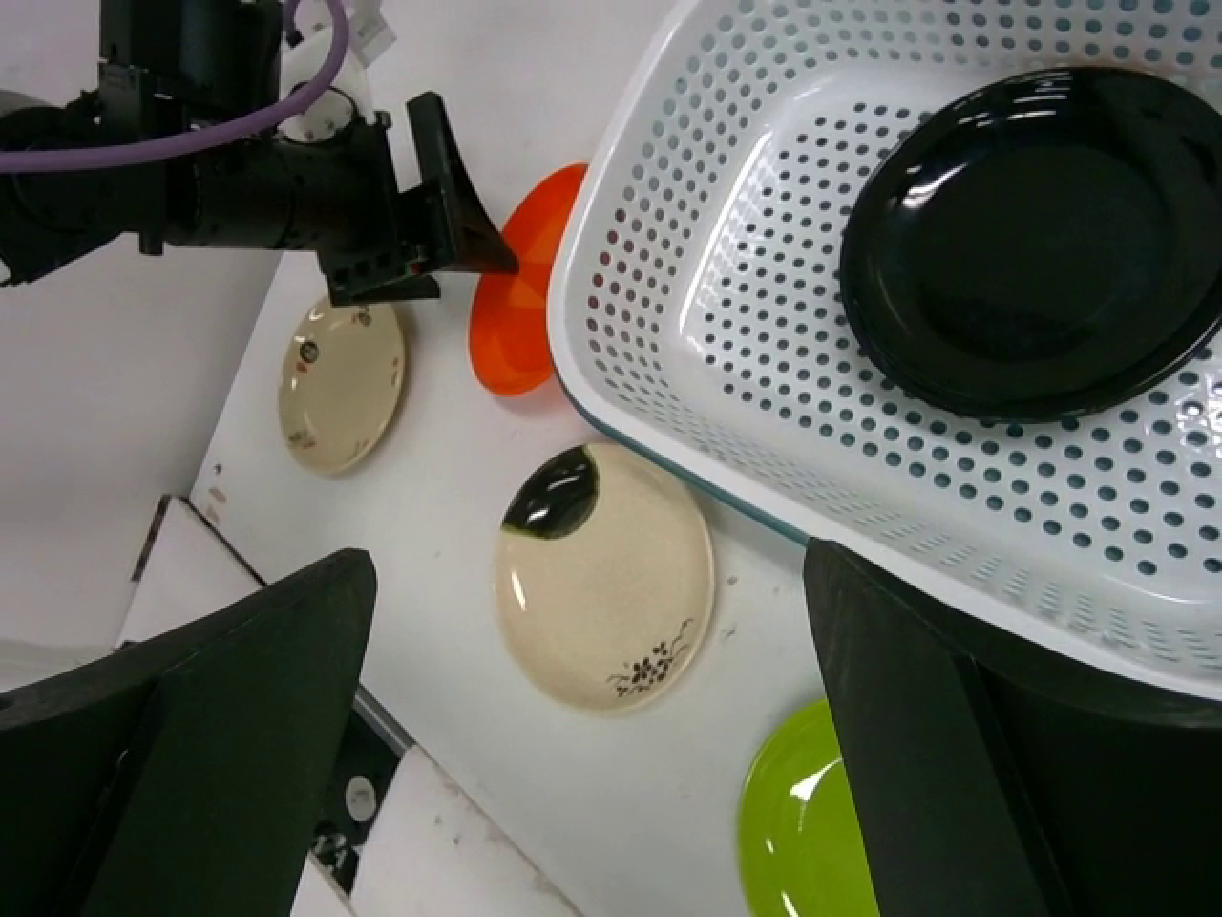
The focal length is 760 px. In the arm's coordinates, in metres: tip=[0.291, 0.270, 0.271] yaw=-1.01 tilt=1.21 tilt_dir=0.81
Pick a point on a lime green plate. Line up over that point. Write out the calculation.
Lime green plate: pixel (804, 868)
Spot straight below the gripper: (897, 614)
Error right in the image ≈ -0.053 m
Error up in the image ≈ -0.111 m
Image right, in the arm's axes = (cos(yaw), sin(yaw)) = (cos(-1.01), sin(-1.01)) = (0.532, -0.847)
Image up, in the arm's axes = (-sin(yaw), cos(yaw)) = (0.847, 0.532)
Move = error right × image right + error up × image up = -0.053 × (0.532, -0.847) + (-0.111) × (0.847, 0.532) = (-0.122, -0.014) m
Goal = tip + move = (0.291, 0.270) + (-0.122, -0.014) = (0.169, 0.256) m
Length of the move = √((-0.122)² + (-0.014)²) = 0.123 m
Already lined up (within 0.02 m)? 0.123 ≥ 0.02, so no
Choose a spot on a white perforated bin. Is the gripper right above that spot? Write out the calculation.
White perforated bin: pixel (701, 342)
Spot straight below the gripper: (897, 614)
Error right in the image ≈ -0.087 m
Error up in the image ≈ 0.151 m
Image right, in the arm's axes = (cos(yaw), sin(yaw)) = (cos(-1.01), sin(-1.01)) = (0.532, -0.847)
Image up, in the arm's axes = (-sin(yaw), cos(yaw)) = (0.847, 0.532)
Move = error right × image right + error up × image up = -0.087 × (0.532, -0.847) + 0.151 × (0.847, 0.532) = (0.082, 0.154) m
Goal = tip + move = (0.291, 0.270) + (0.082, 0.154) = (0.373, 0.424) m
Length of the move = √(0.082² + 0.154²) = 0.174 m
Lined up (within 0.02 m)? 0.174 ≥ 0.02, so no
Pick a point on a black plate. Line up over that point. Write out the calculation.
Black plate: pixel (1033, 249)
Spot straight below the gripper: (897, 614)
Error right in the image ≈ 0.078 m
Error up in the image ≈ 0.146 m
Image right, in the arm's axes = (cos(yaw), sin(yaw)) = (cos(-1.01), sin(-1.01)) = (0.532, -0.847)
Image up, in the arm's axes = (-sin(yaw), cos(yaw)) = (0.847, 0.532)
Move = error right × image right + error up × image up = 0.078 × (0.532, -0.847) + 0.146 × (0.847, 0.532) = (0.165, 0.012) m
Goal = tip + move = (0.291, 0.270) + (0.165, 0.012) = (0.456, 0.282) m
Length of the move = √(0.165² + 0.012²) = 0.165 m
Already lined up (within 0.02 m)? 0.165 ≥ 0.02, so no
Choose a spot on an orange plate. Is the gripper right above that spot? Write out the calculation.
Orange plate: pixel (510, 358)
Spot straight below the gripper: (897, 614)
Error right in the image ≈ -0.226 m
Error up in the image ≈ 0.176 m
Image right, in the arm's axes = (cos(yaw), sin(yaw)) = (cos(-1.01), sin(-1.01)) = (0.532, -0.847)
Image up, in the arm's axes = (-sin(yaw), cos(yaw)) = (0.847, 0.532)
Move = error right × image right + error up × image up = -0.226 × (0.532, -0.847) + 0.176 × (0.847, 0.532) = (0.029, 0.285) m
Goal = tip + move = (0.291, 0.270) + (0.029, 0.285) = (0.320, 0.555) m
Length of the move = √(0.029² + 0.285²) = 0.286 m
Lined up (within 0.02 m)? 0.286 ≥ 0.02, so no
